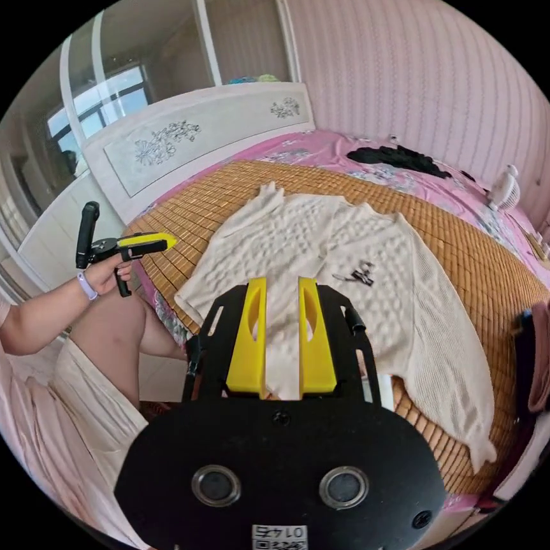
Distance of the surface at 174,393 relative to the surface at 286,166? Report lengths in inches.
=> 59.0
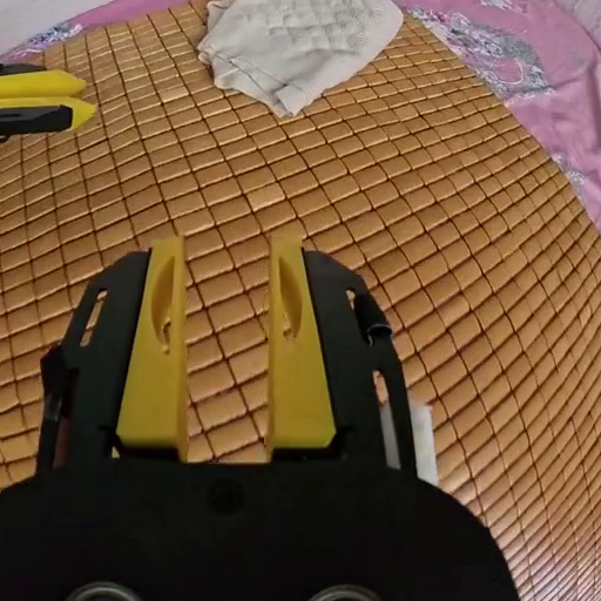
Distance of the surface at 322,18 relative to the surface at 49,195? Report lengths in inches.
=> 19.3
